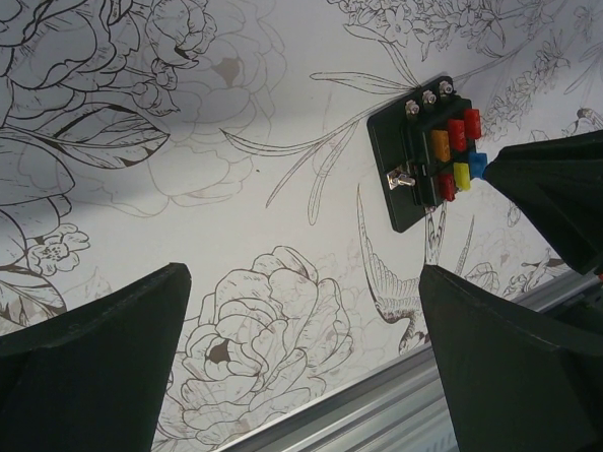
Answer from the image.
Question: Guess how far pixel x=578, y=139 is from the lens. Tell me briefly.
Answer: It's about 0.210 m away.

Question: Is it more than 0.2 m from the camera to pixel x=124, y=108?
Answer: no

Question: How far off is pixel x=415, y=155 from pixel x=240, y=308? Tell me briefly.
Answer: Just about 0.141 m.

Question: how far away is pixel x=382, y=271 from the camera in this shot
Tell me briefly.
Answer: The depth is 0.285 m.

Question: So how far away from us is pixel x=343, y=22 in this picture? Tell me briefly.
Answer: It's 0.207 m away.

Question: Find the depth of pixel x=478, y=51. Tell me briefly.
Answer: Its depth is about 0.266 m.

